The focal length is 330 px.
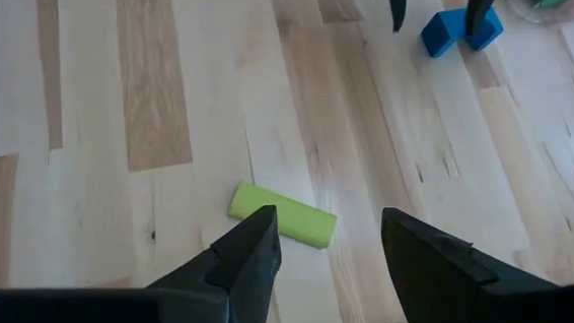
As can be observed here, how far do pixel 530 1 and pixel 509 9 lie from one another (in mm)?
31

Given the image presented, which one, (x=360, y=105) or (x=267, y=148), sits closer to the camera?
(x=267, y=148)

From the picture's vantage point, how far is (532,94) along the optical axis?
31.1cm

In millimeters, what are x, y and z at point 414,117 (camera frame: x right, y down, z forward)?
(113, -39, 288)

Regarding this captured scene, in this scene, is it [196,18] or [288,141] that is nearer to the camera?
[288,141]

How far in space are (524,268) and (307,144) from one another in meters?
0.205

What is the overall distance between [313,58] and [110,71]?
0.550 feet

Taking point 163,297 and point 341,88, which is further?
point 341,88

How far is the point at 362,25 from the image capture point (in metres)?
0.309

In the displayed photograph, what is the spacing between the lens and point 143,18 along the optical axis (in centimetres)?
28.3

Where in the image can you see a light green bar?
(282,214)

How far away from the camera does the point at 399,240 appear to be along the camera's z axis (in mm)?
89

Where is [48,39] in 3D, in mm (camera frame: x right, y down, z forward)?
(-190, -97, 268)

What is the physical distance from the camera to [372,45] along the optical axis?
0.998 feet

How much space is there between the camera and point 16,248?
0.731ft

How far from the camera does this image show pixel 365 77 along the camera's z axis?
29.4 cm

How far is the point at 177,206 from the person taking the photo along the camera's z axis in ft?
0.797

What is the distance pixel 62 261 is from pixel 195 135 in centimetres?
12.2
